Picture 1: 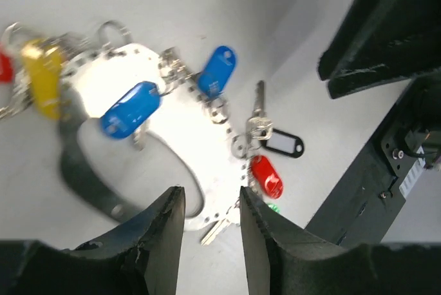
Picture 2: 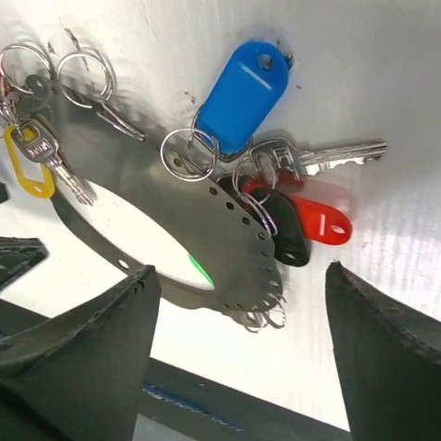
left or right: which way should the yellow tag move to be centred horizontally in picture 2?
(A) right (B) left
A
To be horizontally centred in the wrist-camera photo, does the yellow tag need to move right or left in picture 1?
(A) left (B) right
B
